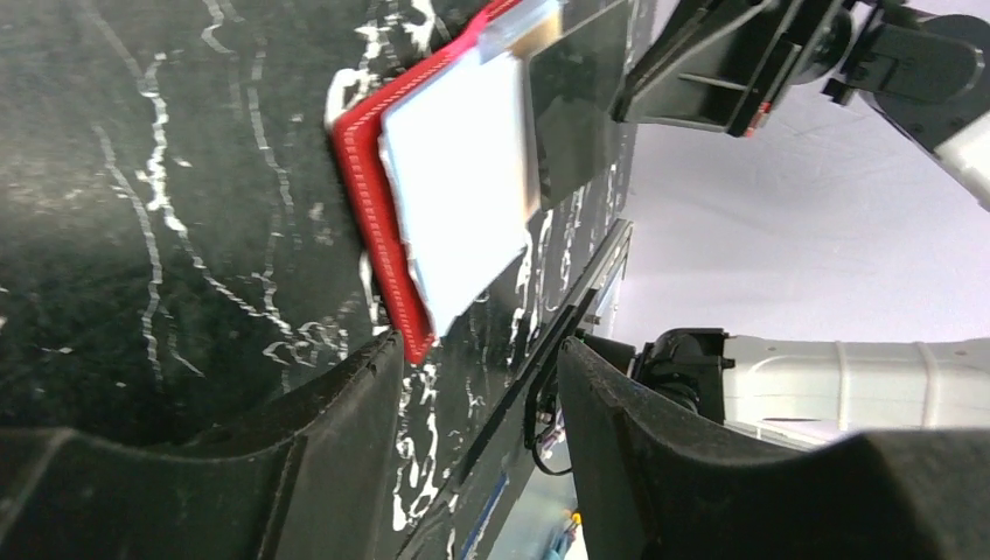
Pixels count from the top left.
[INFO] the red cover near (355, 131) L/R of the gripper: Left.
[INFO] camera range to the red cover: 14 centimetres.
